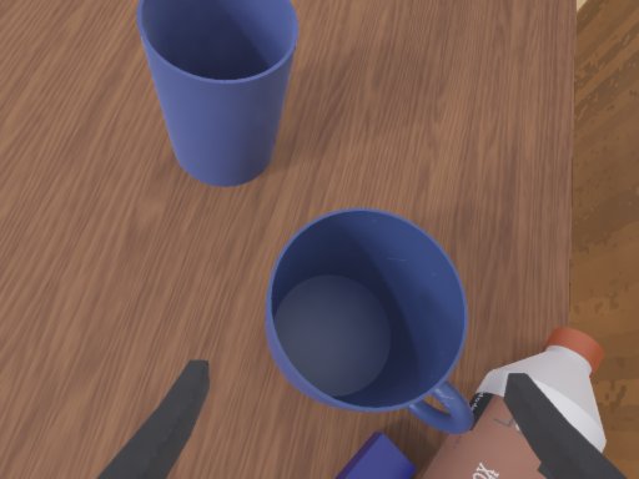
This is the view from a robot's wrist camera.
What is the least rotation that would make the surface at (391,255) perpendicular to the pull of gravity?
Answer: Around 86 degrees
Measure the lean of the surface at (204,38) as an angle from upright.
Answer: Around 2 degrees
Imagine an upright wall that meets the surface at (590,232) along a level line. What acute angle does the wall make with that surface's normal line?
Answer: Around 90 degrees
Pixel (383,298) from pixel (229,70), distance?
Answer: Around 184mm
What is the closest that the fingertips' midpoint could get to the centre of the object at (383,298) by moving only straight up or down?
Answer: Around 46mm
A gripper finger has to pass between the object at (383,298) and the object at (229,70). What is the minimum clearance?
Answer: Around 69mm
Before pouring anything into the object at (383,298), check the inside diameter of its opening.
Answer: Around 91mm
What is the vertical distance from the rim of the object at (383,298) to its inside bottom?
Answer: Around 87mm
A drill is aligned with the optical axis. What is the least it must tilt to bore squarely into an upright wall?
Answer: Around 67 degrees
